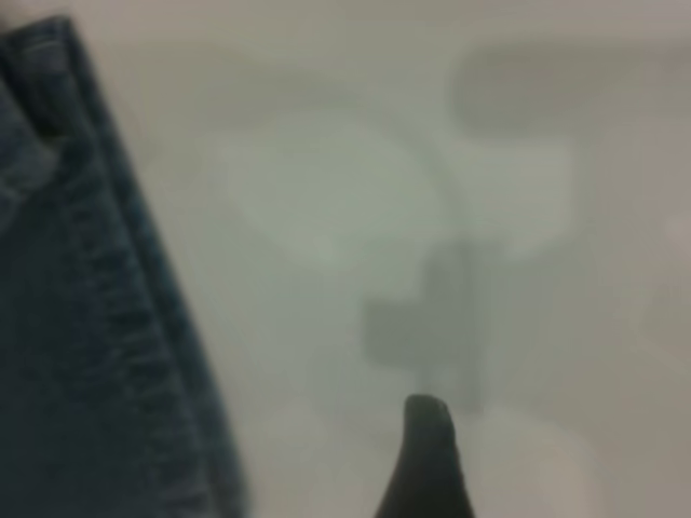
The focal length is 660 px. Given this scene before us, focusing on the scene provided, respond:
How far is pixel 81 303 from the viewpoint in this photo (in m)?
0.237

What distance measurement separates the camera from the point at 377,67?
0.230m

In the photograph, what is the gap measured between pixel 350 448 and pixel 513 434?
0.059m

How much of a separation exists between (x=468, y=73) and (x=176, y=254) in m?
0.122

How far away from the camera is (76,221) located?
9.26 inches

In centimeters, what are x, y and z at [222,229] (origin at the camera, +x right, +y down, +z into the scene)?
(-4.2, -1.3, 23.8)

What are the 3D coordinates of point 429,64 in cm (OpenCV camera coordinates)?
(3.1, -7.0, 22.9)

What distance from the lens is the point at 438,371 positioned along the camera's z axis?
0.781 ft

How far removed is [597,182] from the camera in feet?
0.749

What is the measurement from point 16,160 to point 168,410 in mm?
104

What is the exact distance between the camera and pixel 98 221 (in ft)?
0.770

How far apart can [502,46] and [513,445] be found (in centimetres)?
14.1

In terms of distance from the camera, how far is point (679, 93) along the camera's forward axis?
223 millimetres

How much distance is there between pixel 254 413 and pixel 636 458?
13.8cm

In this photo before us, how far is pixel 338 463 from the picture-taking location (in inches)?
9.57

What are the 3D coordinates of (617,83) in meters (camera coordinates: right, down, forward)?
(0.094, -0.062, 0.225)

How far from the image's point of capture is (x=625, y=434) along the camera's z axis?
235mm
